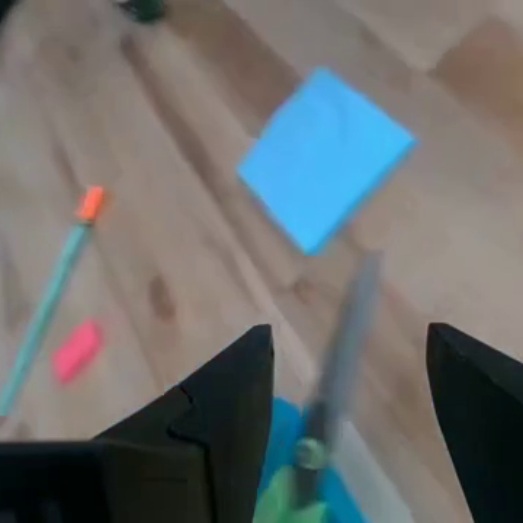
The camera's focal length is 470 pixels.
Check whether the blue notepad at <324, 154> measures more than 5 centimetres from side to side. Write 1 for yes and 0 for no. 1
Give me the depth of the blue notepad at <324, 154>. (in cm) 24.1 centimetres.
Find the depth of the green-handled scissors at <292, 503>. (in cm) 18.5 centimetres.
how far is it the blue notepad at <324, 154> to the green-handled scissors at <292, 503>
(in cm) 16.0 centimetres.
